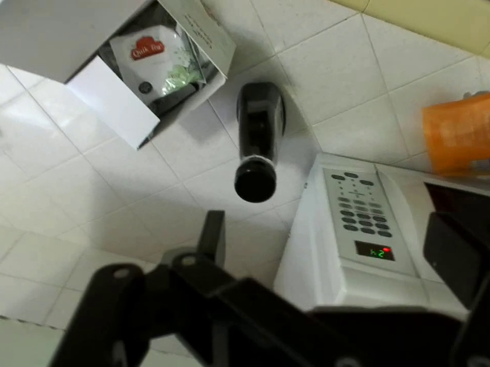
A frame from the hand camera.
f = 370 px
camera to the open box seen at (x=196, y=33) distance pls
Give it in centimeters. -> Its depth is about 35.2 cm.
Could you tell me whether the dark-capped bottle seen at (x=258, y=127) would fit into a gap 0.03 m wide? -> No
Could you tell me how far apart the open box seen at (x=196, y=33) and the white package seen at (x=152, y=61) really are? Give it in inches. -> My estimate is 2.5 in.
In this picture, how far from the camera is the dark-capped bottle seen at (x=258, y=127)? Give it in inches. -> Its depth is about 16.0 in.
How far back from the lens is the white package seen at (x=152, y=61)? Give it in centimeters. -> Roughly 38.8 cm.
